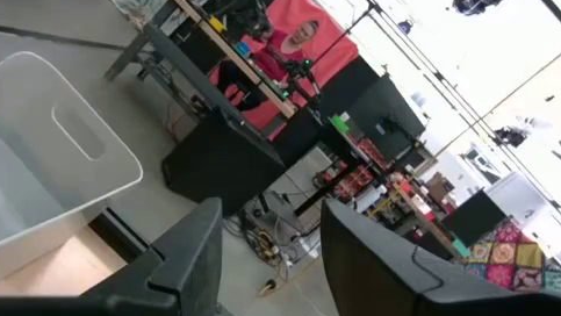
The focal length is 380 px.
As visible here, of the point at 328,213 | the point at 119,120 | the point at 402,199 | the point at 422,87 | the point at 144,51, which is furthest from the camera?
the point at 422,87

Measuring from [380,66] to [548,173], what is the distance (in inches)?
71.03

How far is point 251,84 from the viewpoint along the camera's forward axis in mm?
2687

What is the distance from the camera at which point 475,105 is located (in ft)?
11.961

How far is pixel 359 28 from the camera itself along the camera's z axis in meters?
3.607

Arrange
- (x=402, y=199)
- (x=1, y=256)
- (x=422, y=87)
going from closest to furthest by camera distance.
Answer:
1. (x=1, y=256)
2. (x=402, y=199)
3. (x=422, y=87)

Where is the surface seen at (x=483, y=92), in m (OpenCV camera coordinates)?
(1.837, -0.600, 3.601)

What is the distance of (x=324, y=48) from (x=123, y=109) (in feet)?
6.059

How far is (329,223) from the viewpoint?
9.8 centimetres

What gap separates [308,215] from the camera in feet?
12.719

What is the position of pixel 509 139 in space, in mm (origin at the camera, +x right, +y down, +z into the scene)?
(2078, -166, 3639)

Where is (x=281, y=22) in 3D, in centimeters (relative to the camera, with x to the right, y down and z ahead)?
(0.2, -112.2, 312.1)

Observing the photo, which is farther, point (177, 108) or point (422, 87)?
point (422, 87)

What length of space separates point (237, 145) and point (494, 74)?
2.560 metres

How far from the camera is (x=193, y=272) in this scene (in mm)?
64

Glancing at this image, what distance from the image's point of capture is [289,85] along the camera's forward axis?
2794mm

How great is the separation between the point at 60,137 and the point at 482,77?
3.893 metres

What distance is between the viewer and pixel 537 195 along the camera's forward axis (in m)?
3.728

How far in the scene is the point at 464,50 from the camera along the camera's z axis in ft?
11.532

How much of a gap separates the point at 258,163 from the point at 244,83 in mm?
599

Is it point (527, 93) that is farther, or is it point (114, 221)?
point (527, 93)

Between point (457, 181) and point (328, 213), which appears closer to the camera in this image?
point (328, 213)

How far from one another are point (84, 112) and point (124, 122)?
8.093ft
